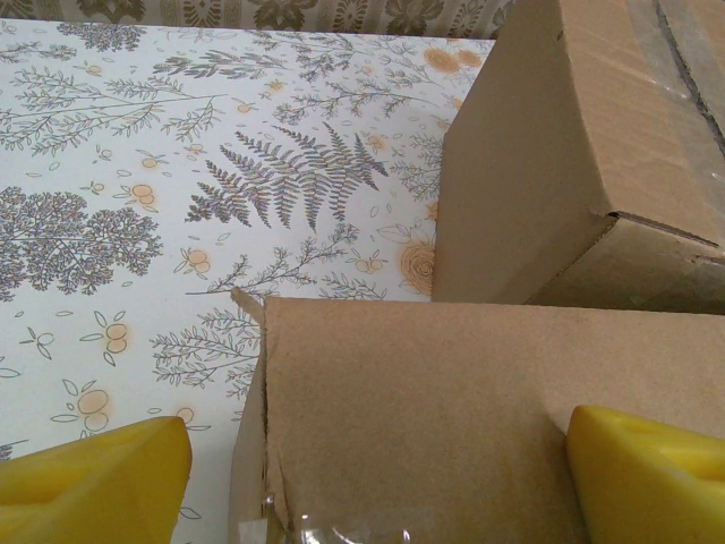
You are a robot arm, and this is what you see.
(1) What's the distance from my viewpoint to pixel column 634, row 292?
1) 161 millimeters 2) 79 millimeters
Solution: 1) 161 millimeters
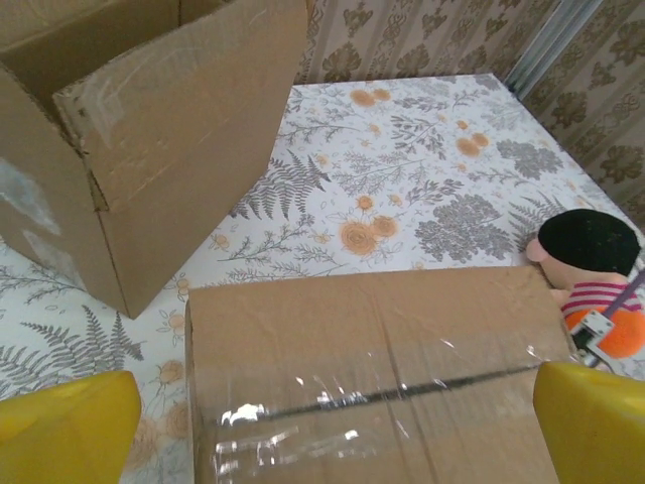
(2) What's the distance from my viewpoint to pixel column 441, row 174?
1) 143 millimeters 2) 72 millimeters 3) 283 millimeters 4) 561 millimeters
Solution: 4) 561 millimeters
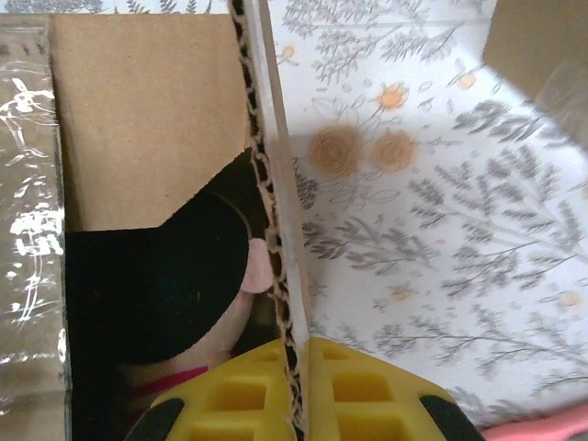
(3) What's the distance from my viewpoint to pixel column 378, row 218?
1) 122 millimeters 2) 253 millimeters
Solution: 2) 253 millimeters
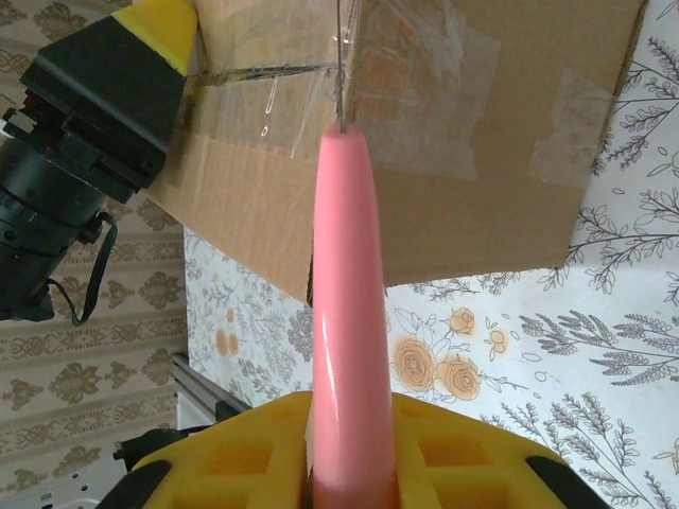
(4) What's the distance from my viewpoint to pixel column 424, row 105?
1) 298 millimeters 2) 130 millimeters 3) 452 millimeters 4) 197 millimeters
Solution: 2) 130 millimeters
